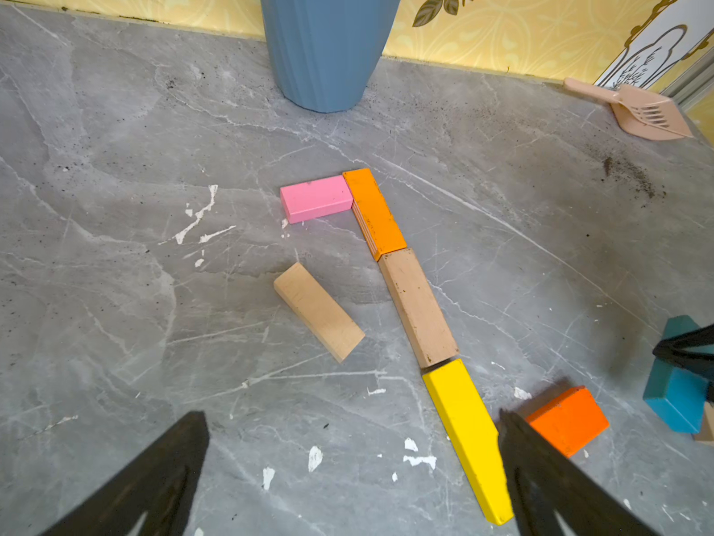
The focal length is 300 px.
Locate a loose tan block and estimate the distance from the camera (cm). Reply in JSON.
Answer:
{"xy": [318, 311], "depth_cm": 22.1}

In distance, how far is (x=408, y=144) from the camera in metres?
0.339

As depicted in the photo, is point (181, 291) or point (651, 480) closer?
point (181, 291)

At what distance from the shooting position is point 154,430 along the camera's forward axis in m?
0.181

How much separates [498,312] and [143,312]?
282 millimetres

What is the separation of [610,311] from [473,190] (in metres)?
0.169

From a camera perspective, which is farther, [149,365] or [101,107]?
[101,107]

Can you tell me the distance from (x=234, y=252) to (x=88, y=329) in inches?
4.13

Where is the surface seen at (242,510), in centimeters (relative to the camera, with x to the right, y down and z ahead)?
(-6.7, 13.2, 17.6)

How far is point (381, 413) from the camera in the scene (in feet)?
0.705

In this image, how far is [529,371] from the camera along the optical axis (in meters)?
0.253

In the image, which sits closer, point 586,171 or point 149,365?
point 149,365

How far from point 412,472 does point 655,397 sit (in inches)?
6.66

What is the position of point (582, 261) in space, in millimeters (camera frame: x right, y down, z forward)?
(232, -6, 318)

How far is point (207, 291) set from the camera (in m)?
0.223

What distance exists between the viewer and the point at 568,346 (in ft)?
0.890

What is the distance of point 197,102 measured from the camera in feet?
0.974

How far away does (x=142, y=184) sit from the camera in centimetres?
24.6
